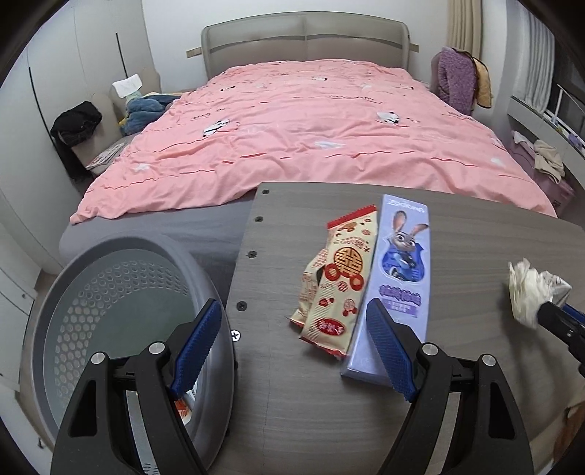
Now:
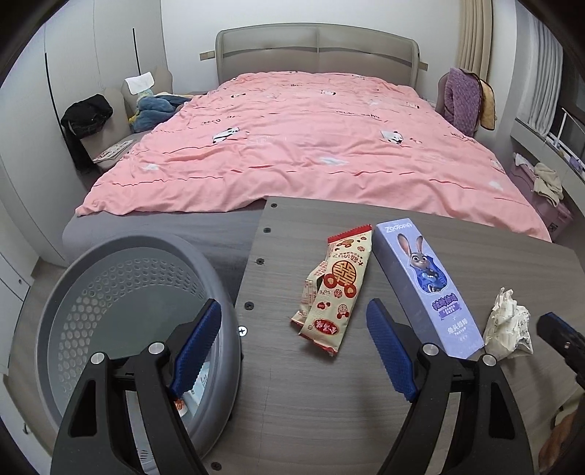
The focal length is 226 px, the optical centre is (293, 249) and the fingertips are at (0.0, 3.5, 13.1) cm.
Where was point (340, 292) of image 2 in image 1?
[344, 284]
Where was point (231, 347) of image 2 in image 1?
[221, 355]
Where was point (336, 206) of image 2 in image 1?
[335, 188]
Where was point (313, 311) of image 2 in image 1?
[314, 309]
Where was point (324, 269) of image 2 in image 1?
[324, 259]
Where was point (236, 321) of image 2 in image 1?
[228, 324]
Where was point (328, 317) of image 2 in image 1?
[332, 315]
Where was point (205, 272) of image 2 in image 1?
[191, 272]
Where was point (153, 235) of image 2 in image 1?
[140, 236]
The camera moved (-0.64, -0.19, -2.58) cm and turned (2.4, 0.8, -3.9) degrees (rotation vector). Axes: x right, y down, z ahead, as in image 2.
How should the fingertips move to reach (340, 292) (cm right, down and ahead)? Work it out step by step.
In image 1: (344, 284)
Lens distortion: small
Corrected for the turn = (344, 284) rotated by (-2.4, -0.8, 3.9) degrees = (338, 297)
Shift in y = 297 - 292 = 5 px, too small to triangulate
Depth ~ 16.6 cm
Right of the camera = (x - centre x) * depth / focal length = (340 - 293) * 16.6 / 226 = 3.5 cm
Down from the camera = (y - centre y) * depth / focal length = (292 - 249) * 16.6 / 226 = 3.2 cm
Offset = (right, down, depth) - fingertips = (3.5, 3.2, 16.6) - (0.0, 3.5, 13.1) = (3.5, -0.3, 3.5) cm
Between the fingers? no
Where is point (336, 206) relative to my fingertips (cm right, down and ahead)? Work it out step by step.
In image 1: (335, 188)
Lens distortion: small
Corrected for the turn = (335, 188) rotated by (-2.4, -0.8, 3.9) degrees = (335, 201)
Shift in y = 201 - 206 = -5 px, too small to triangulate
Depth ~ 27.3 cm
Right of the camera = (x - centre x) * depth / focal length = (336 - 293) * 27.3 / 226 = 5.2 cm
Down from the camera = (y - centre y) * depth / focal length = (206 - 249) * 27.3 / 226 = -5.2 cm
Offset = (right, down, depth) - fingertips = (5.2, -5.2, 27.3) - (0.0, 3.5, 13.1) = (5.2, -8.7, 14.2) cm
Between the fingers? no
